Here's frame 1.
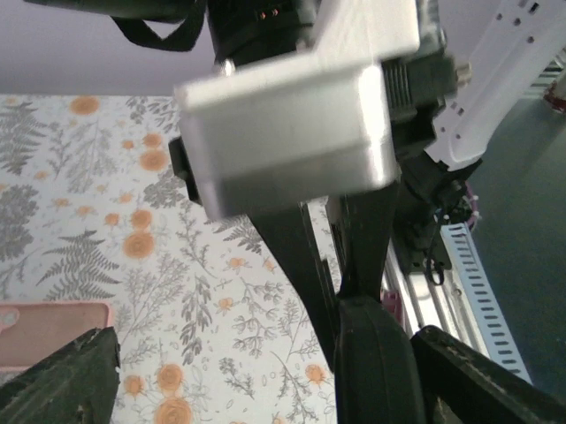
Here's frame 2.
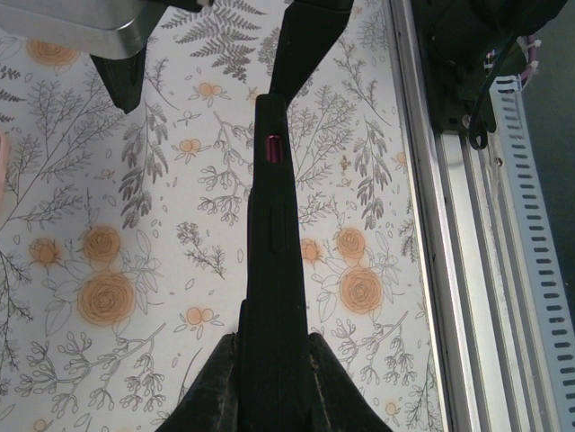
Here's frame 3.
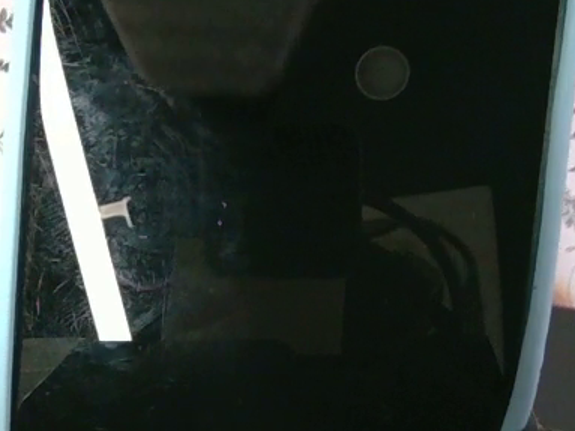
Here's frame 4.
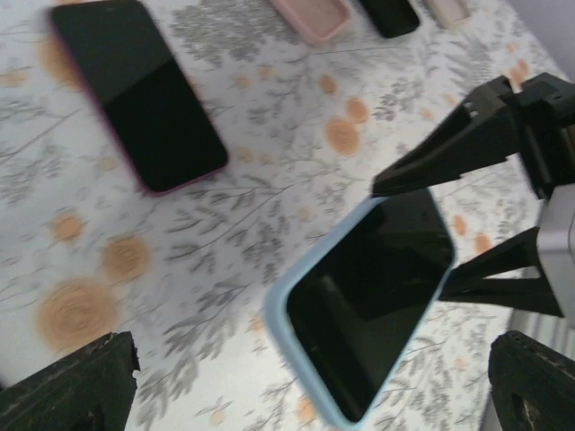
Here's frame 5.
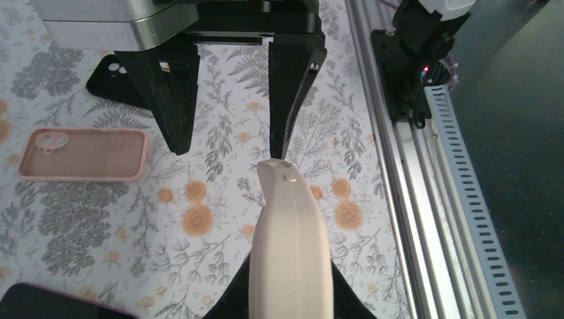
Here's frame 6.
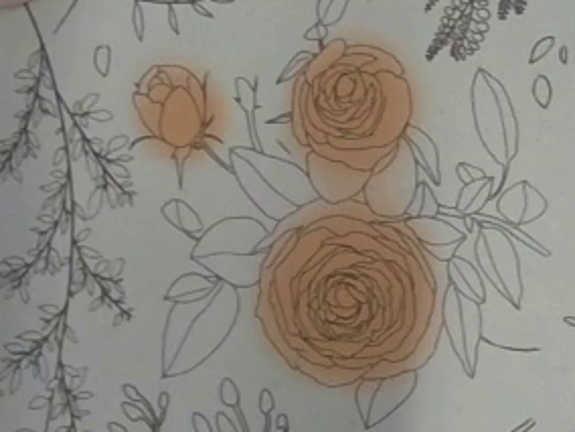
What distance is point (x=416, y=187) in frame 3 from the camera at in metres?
0.09 m.
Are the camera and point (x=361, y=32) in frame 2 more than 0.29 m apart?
Yes.
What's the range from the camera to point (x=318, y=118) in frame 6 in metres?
0.19 m.
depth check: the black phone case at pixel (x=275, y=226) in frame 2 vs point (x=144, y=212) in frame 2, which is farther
Point (x=144, y=212) in frame 2.
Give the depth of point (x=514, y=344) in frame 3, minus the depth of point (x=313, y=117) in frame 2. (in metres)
-0.28 m.
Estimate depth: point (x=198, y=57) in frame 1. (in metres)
0.66 m.
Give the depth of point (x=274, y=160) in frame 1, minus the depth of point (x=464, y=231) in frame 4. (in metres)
-0.33 m.
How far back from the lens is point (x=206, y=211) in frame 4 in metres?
0.28 m.
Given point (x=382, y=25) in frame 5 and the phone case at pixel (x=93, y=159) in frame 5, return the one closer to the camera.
The phone case at pixel (x=93, y=159) in frame 5.
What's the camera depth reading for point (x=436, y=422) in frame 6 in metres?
0.18 m.
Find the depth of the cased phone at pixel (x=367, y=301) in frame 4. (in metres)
0.19 m.
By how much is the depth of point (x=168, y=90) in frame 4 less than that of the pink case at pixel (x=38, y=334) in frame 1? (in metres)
0.12 m.
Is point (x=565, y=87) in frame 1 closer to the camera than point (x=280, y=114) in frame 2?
No.
